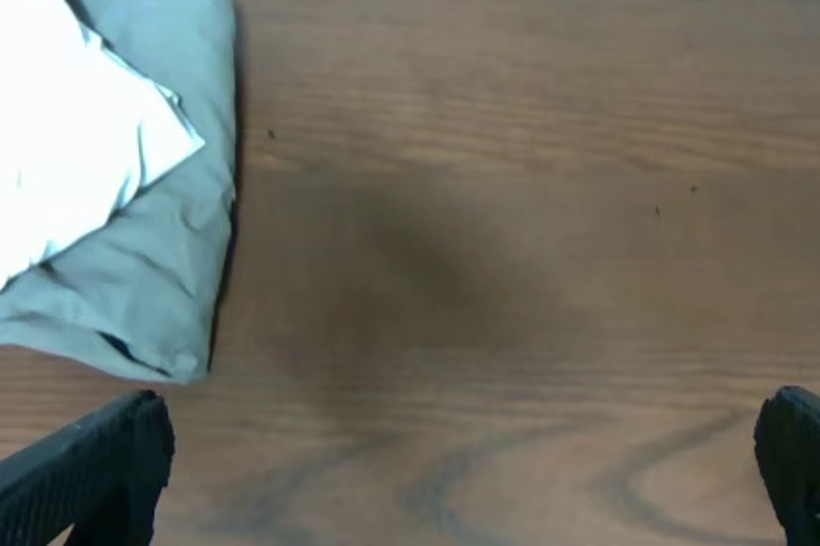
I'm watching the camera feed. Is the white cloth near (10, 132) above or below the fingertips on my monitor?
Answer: above
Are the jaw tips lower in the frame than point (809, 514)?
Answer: no
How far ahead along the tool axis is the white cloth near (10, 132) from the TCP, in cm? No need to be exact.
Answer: 24
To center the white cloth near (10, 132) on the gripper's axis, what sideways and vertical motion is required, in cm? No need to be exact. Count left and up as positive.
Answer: [+24, -4]
